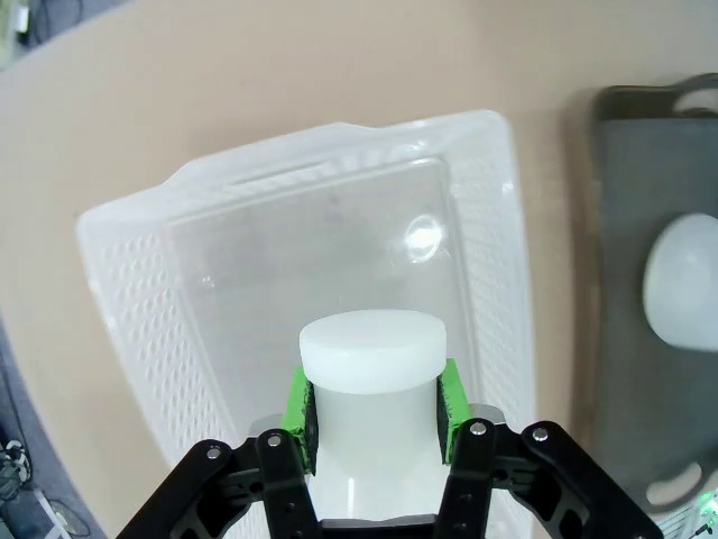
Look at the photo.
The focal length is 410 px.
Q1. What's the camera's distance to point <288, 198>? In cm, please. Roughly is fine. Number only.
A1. 24

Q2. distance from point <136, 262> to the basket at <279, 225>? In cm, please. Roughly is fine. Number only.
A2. 9

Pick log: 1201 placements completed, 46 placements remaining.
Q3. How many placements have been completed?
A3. 1201 placements have been completed.

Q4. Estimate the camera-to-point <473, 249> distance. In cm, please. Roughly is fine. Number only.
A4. 23

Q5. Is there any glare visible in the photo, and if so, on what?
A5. Yes, on the basket's bottom.

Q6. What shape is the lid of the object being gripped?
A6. The lid is round, like a short, wide cylinder.

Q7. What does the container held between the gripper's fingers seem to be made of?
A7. White plastic.

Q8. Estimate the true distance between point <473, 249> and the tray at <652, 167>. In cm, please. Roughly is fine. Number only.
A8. 16

